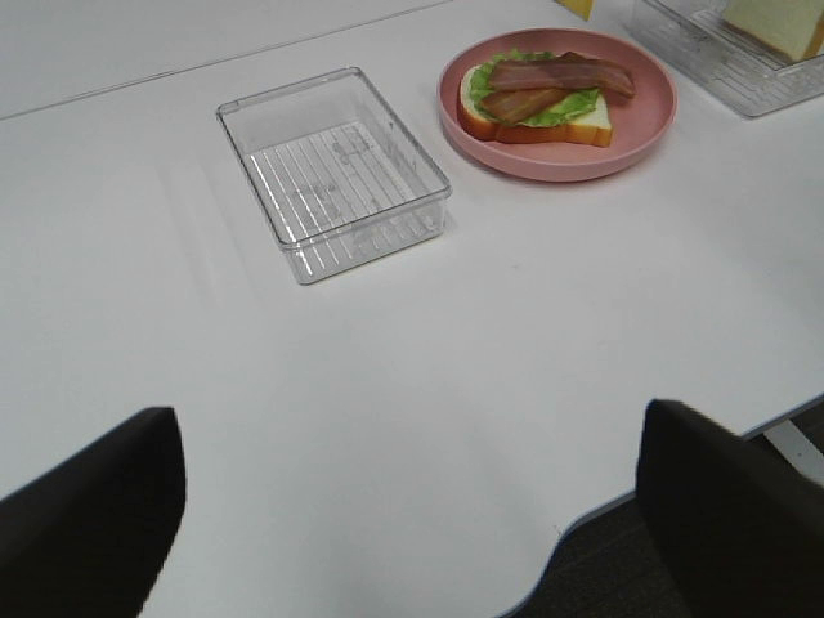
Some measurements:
In an unaltered print of this photo, which half, right or left, should you tell a friend to check for the plate at pixel (641, 119)? right
Want the bacon strip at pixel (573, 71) closer to the image centre? Push it from which side, left or right? right
